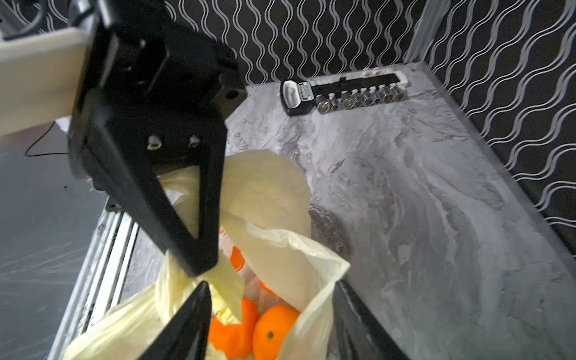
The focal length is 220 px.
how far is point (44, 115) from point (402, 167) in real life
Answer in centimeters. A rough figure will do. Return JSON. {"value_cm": 51}
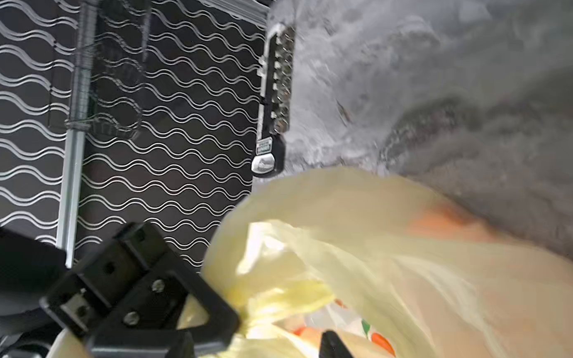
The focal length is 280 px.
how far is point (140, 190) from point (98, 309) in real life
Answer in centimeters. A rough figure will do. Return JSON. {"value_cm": 51}
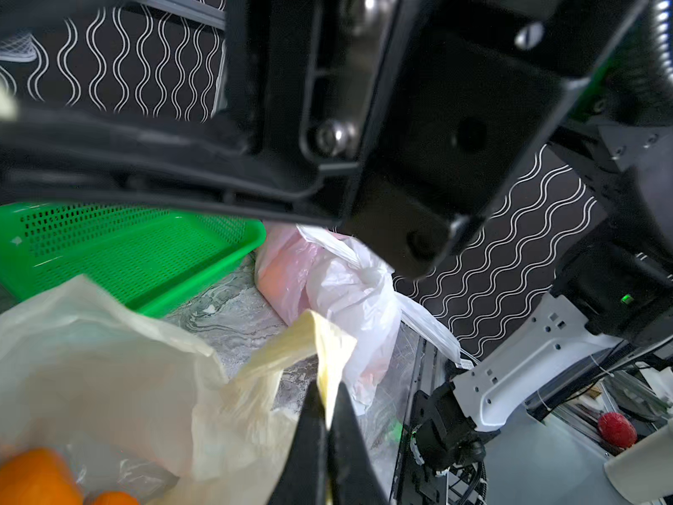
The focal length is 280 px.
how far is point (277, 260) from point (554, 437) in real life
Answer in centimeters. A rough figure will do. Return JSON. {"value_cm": 72}
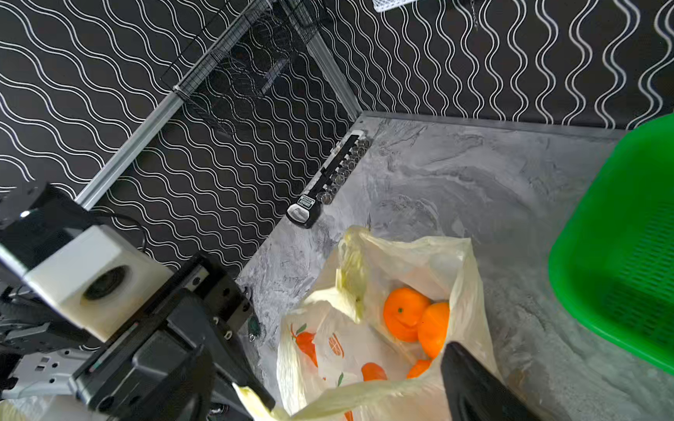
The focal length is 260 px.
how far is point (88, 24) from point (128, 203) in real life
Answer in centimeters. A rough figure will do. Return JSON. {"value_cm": 34}
